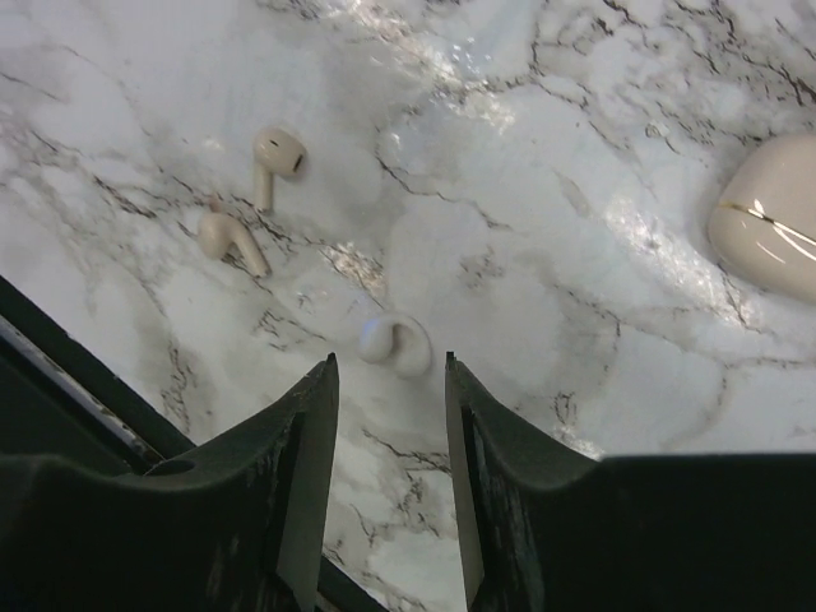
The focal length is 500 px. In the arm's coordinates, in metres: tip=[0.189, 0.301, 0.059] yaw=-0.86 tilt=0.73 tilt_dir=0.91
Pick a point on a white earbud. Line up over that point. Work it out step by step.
White earbud: at (395, 328)
Going straight down, the gripper lands at: (416, 340)
Offset right in the picture ≈ -0.008 m
Offset up in the picture ≈ 0.004 m
Picture right, in the arm's axes = (cos(yaw), sin(yaw)) = (cos(-0.86), sin(-0.86)) = (0.652, -0.758)
Picture up, in the arm's axes = (-sin(yaw), cos(yaw)) = (0.758, 0.652)
Move = offset right × picture right + offset up × picture up = -0.008 × (0.652, -0.758) + 0.004 × (0.758, 0.652) = (-0.002, 0.009) m
Goal = tip + move = (0.189, 0.301) + (-0.002, 0.009) = (0.187, 0.310) m
Distance to move = √((-0.002)² + 0.009²) = 0.009 m
Already lined up (within 0.02 m)? 0.009 < 0.02, so yes
